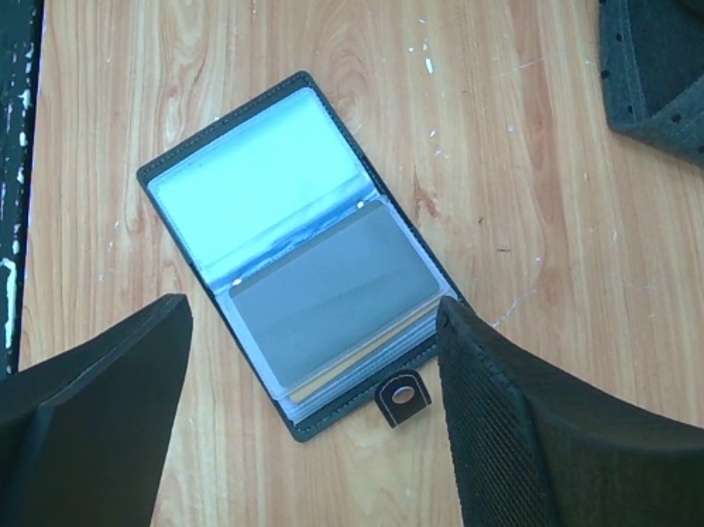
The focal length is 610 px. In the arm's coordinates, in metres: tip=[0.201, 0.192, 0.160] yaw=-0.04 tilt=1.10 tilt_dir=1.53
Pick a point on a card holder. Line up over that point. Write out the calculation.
Card holder: pixel (320, 274)
Spot straight below the gripper: (315, 340)
Error right in the image ≈ 0.002 m
Error up in the image ≈ 0.031 m
Image right, in the arm's axes = (cos(yaw), sin(yaw)) = (cos(-0.04), sin(-0.04)) = (0.999, -0.040)
Image up, in the arm's axes = (-sin(yaw), cos(yaw)) = (0.040, 0.999)
Move = error right · image right + error up · image up = 0.002 · (0.999, -0.040) + 0.031 · (0.040, 0.999) = (0.003, 0.031) m
Target = tip + move = (0.201, 0.192) + (0.003, 0.031) = (0.204, 0.223) m
Distance to move = √(0.003² + 0.031²) = 0.031 m
Lined up before the move (within 0.02 m)? 0.031 ≥ 0.02, so no
